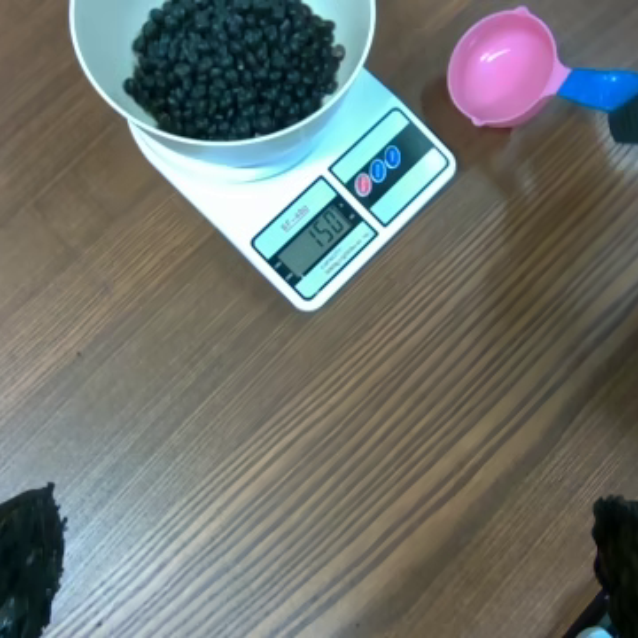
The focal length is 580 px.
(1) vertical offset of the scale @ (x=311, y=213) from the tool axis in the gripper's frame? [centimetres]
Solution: 3.2 down
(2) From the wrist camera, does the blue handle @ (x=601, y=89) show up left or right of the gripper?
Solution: right
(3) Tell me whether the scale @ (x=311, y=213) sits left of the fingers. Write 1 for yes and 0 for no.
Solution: 1
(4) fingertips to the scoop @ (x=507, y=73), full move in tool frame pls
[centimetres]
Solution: 11.3 to the right / 5.2 up / 35.6 forward
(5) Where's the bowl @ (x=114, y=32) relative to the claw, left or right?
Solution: left
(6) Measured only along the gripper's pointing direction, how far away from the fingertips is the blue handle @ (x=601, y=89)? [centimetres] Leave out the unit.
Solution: 31.4
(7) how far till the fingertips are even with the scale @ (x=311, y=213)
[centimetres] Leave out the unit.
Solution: 30.2
